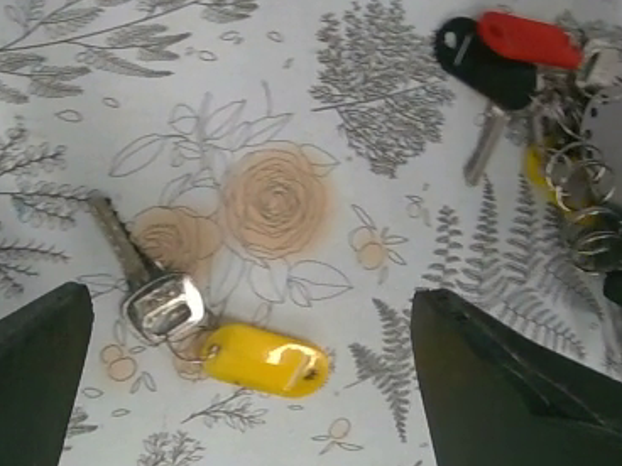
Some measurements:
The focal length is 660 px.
Input: Depth estimate for the red tag at pixel (531, 39), please. Round it.
Output: Looking through the camera, the red tag at pixel (531, 39) is about 10 in away.
Input: Need depth of the spot at pixel (514, 81) from the camera. Round it.
Output: The distance from the camera to the spot at pixel (514, 81) is 10 in.
Input: The black-headed key at pixel (479, 78) and the spot at pixel (492, 328): which one is nearer to the camera?
Output: Of the black-headed key at pixel (479, 78) and the spot at pixel (492, 328), the lower depth value goes to the spot at pixel (492, 328).
Input: How far from the camera would you say the spot at pixel (374, 242) is? Round it.
Output: The camera sees the spot at pixel (374, 242) at a depth of 10 in.
Input: i need the depth for the spot at pixel (144, 215)
Round it.
Output: The distance between the lens and the spot at pixel (144, 215) is 8 in.
Input: The spot at pixel (577, 191) closer than the spot at pixel (124, 330)? Write 1 for yes and 0 for no.
Output: 0
Input: Depth reading at the spot at pixel (450, 357)? Round it.
Output: The camera sees the spot at pixel (450, 357) at a depth of 5 in.
